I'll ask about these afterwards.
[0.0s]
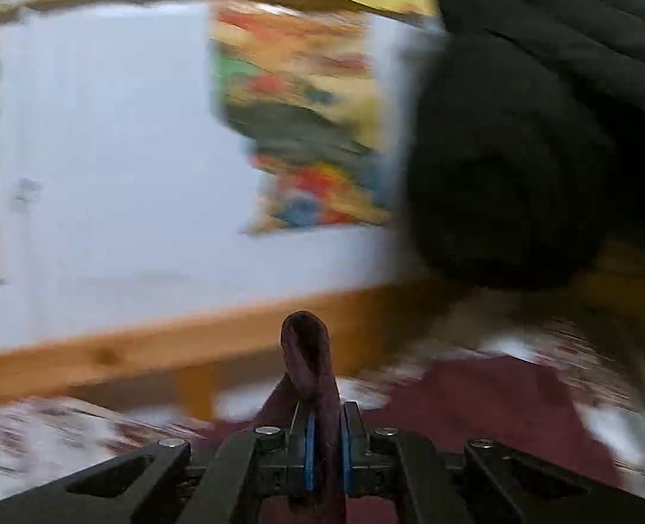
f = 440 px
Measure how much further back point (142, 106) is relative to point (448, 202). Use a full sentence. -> The depth offset of point (142, 106) relative to point (448, 202) is 131mm.
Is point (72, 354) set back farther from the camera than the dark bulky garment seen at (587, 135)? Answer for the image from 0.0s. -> yes
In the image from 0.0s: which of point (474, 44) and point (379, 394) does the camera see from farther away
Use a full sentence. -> Given point (474, 44) and point (379, 394), the farther one from the lens is point (379, 394).
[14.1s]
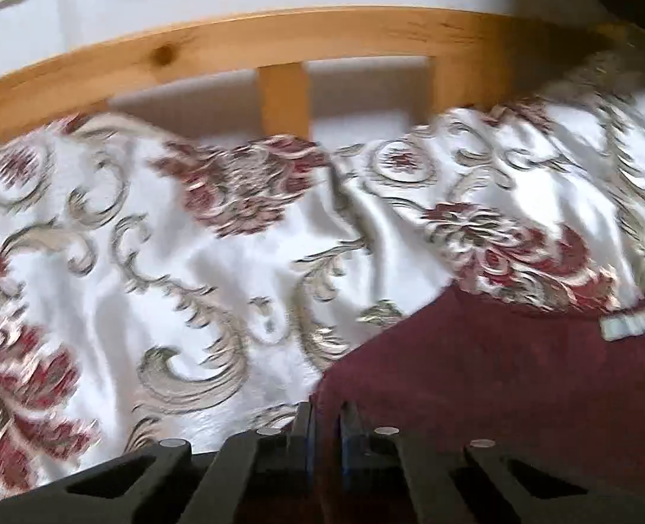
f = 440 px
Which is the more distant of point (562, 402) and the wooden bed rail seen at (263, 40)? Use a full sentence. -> For point (562, 402) versus the wooden bed rail seen at (263, 40), the deeper object is the wooden bed rail seen at (263, 40).
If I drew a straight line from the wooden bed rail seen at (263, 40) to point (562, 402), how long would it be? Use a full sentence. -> Measured in 3D, the distance from the wooden bed rail seen at (263, 40) to point (562, 402) is 376mm.
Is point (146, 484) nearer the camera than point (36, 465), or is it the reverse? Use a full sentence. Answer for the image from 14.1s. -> Weighing point (146, 484) against point (36, 465) for camera distance, the nearer is point (146, 484).
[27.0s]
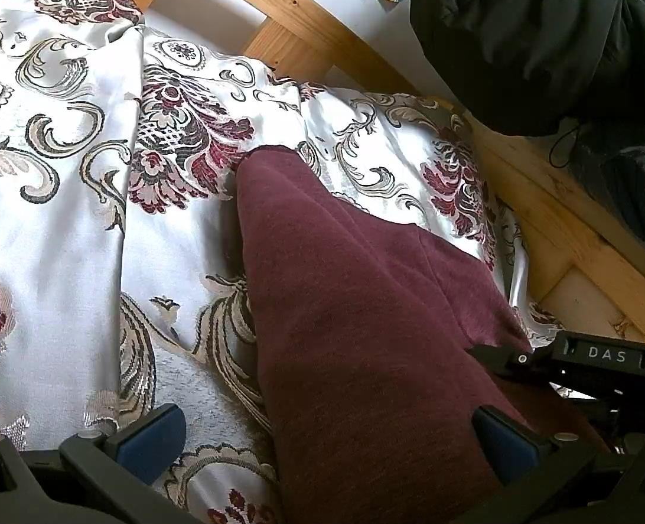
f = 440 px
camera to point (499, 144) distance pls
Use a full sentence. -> In this image, the depth of point (499, 144) is roughly 648mm.
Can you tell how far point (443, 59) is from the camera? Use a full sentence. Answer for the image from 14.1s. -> The camera is separated from point (443, 59) by 437mm.
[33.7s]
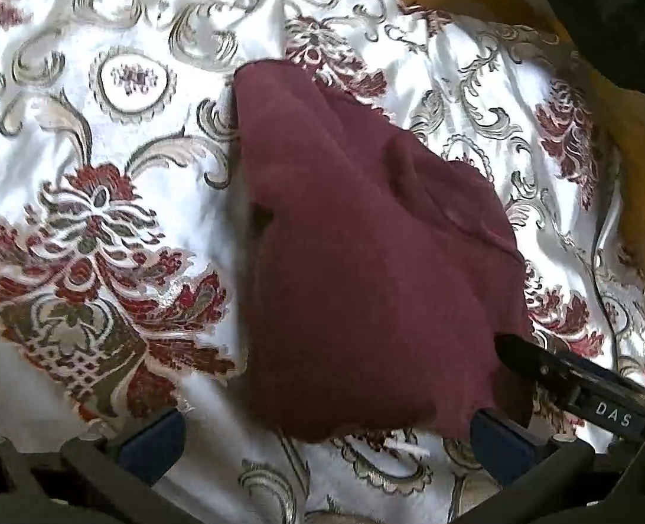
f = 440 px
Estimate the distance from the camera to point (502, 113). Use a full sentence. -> Point (502, 113) lies at roughly 463mm from the camera.
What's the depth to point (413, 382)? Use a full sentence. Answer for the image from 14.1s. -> The camera's distance to point (413, 382) comes out to 193mm.
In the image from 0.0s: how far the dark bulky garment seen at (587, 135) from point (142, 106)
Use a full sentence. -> The vector from the dark bulky garment seen at (587, 135) to point (142, 106) has a length of 542mm.
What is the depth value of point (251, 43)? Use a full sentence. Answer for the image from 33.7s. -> Point (251, 43) is at a depth of 333mm.
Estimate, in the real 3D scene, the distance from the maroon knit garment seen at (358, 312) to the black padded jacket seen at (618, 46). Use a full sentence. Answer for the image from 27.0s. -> The Euclidean distance from the maroon knit garment seen at (358, 312) to the black padded jacket seen at (618, 46) measures 444mm.
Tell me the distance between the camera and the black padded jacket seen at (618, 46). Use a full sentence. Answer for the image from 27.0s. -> From where the picture was taken, the black padded jacket seen at (618, 46) is about 364mm away.
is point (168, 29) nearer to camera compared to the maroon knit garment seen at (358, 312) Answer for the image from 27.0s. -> no
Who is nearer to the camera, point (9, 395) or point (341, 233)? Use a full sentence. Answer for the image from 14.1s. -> Comparing how far point (9, 395) and point (341, 233) are from the camera, the nearer is point (9, 395).
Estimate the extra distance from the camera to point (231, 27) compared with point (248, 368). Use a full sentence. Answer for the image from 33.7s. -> The depth of point (231, 27) exceeds that of point (248, 368) by 121mm.
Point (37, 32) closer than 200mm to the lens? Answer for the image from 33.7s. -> no
